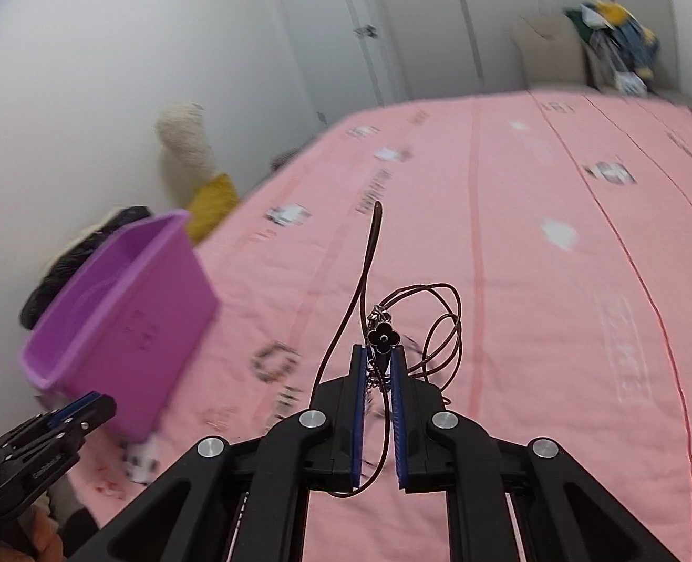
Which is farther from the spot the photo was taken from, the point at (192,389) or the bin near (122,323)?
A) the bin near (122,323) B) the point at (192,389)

B) the point at (192,389)

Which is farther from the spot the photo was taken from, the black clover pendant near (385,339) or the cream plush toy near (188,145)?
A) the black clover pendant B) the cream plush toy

B) the cream plush toy

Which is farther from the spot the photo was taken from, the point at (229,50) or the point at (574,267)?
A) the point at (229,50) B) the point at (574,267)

A) the point at (229,50)

